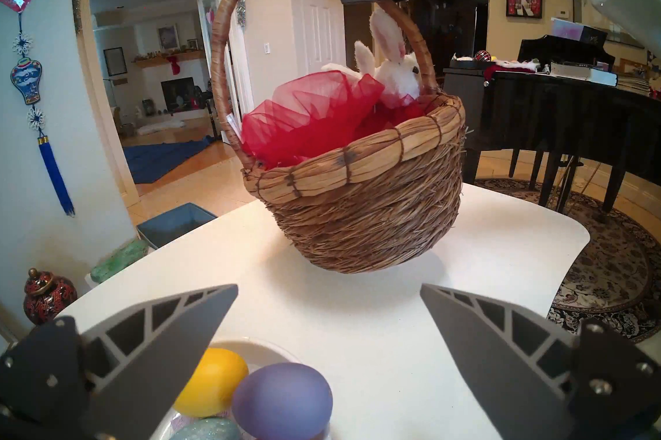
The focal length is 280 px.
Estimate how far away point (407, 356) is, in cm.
23.0
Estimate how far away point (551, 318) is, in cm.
110.7
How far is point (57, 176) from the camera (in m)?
0.960
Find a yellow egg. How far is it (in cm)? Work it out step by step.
Position in the image: (221, 369)
Opposite edges: (194, 417), (233, 352)
Size in the image = sqrt((233 - 194)^2 + (417 - 352)^2) = 76 px
Physical size: about 4.4 cm
Distance from the camera = focal length * physical size / size in the image = 280 * 4.4 / 76 = 16.2 cm
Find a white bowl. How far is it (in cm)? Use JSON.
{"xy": [260, 353], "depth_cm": 19.0}
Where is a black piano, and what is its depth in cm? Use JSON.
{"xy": [500, 108], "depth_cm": 104.7}
